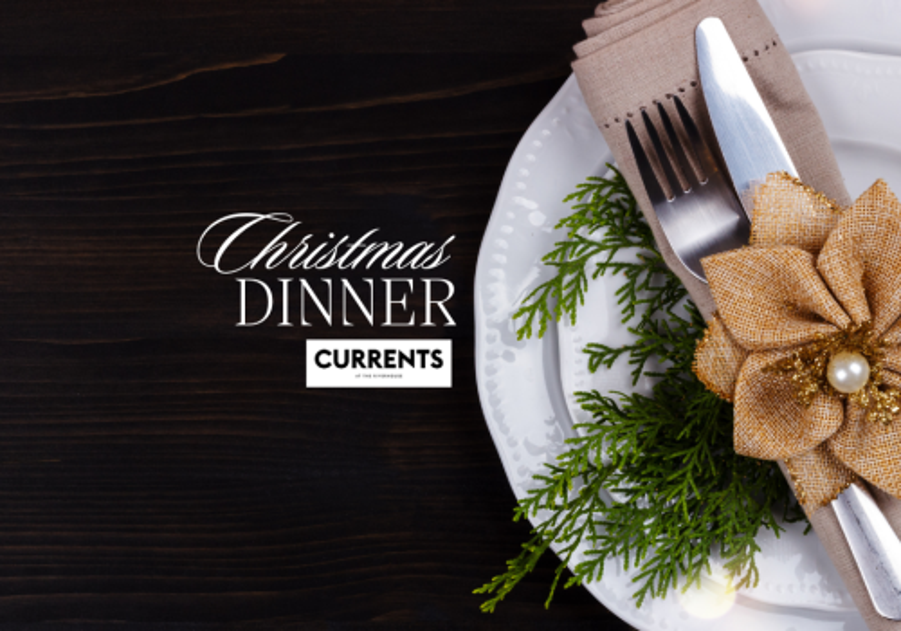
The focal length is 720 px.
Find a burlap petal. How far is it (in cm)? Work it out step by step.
Position in the image: (772, 296)
Edges: (701, 262), (846, 325)
Size in pixels = sqrt((846 - 701)^2 + (325 - 262)^2) = 158 px
Physical size: about 4.7 cm
Distance = focal length * physical size / size in pixels = 720 * 4.7 / 158 = 21.4 cm
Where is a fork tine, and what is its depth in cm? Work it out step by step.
Position in the image: (662, 155)
Edges: (644, 110), (678, 193)
Size in pixels = sqrt((678 - 644)^2 + (193 - 110)^2) = 90 px
Physical size: about 3.0 cm
Distance = focal length * physical size / size in pixels = 720 * 3.0 / 90 = 24.0 cm
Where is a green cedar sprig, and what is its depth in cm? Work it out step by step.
Position in the image: (642, 429)
Edges: (602, 181), (664, 592)
Size in pixels = sqrt((664 - 602)^2 + (592 - 181)^2) = 416 px
Physical size: about 15.5 cm
Distance = focal length * physical size / size in pixels = 720 * 15.5 / 416 = 26.8 cm
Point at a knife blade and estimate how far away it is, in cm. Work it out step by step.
Position in the image: (737, 114)
Edges: (707, 18), (750, 217)
Size in pixels = sqrt((750 - 707)^2 + (217 - 18)^2) = 204 px
Physical size: about 6.7 cm
Distance = focal length * physical size / size in pixels = 720 * 6.7 / 204 = 23.6 cm
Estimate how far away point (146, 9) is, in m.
0.316
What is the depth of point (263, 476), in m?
0.320
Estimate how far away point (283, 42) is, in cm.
31.3
